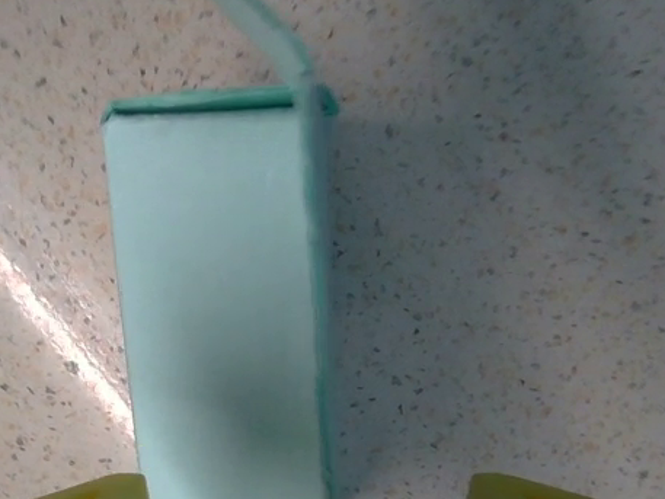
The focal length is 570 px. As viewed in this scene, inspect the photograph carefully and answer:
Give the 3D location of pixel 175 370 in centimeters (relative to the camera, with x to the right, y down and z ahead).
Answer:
(-3.1, 2.4, 10.8)

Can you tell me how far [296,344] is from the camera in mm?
104

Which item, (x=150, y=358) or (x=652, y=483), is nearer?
(x=150, y=358)

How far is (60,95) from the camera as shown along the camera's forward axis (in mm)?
197

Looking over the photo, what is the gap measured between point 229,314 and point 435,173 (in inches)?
4.91

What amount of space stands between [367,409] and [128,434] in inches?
3.73

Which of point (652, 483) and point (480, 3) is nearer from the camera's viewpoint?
point (480, 3)

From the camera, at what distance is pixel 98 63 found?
19.6cm

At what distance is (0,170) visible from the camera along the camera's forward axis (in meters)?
0.199

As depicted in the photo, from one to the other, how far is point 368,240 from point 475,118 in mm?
57

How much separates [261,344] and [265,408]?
0.042 ft

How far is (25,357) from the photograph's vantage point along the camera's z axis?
0.686 ft

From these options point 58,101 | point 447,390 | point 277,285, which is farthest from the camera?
point 447,390

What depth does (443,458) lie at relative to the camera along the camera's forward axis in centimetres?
22.6

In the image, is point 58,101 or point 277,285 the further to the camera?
point 58,101

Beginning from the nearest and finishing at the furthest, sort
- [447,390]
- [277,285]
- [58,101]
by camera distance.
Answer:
1. [277,285]
2. [58,101]
3. [447,390]

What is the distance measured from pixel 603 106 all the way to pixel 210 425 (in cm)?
17.7

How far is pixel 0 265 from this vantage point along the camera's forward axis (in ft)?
0.668

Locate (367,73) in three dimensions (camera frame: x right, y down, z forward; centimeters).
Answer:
(1.2, -6.1, 20.3)

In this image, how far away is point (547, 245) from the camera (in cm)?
21.6

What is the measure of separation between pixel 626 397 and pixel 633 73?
12.2 centimetres

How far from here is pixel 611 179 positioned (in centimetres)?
21.4

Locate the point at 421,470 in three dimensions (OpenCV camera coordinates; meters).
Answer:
(0.036, 0.089, 0.226)
